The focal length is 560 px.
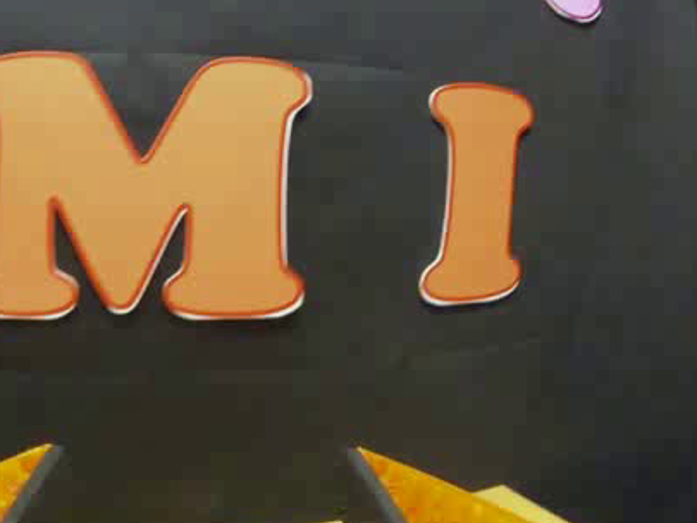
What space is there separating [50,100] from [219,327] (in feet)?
1.094

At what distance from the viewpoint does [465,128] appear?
61.8 centimetres

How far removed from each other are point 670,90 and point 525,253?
13.80 inches

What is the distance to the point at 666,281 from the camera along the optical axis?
2.374 ft

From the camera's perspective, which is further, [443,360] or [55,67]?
[443,360]

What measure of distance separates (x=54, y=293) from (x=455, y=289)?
45.7cm

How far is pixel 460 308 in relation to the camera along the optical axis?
2.199ft

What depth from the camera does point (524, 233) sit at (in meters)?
0.667

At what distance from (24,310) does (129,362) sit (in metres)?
0.134

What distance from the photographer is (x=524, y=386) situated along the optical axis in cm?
71.9

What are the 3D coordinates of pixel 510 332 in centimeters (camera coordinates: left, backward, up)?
(-21.3, -69.1, -10.4)

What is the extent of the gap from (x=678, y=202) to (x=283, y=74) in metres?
0.586

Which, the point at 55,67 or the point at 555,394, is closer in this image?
the point at 55,67

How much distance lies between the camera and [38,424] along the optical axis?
541 millimetres

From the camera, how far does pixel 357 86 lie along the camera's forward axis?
59.0cm

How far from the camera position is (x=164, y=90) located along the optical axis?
20.35 inches

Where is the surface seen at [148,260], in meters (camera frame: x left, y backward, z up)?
(0.205, -0.540, 0.000)

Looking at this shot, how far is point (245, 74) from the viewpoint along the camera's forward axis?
0.541m

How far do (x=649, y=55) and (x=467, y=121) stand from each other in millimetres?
322

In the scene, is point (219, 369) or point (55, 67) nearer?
point (55, 67)

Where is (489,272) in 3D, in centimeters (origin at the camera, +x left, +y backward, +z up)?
(-17.7, -67.3, -1.7)
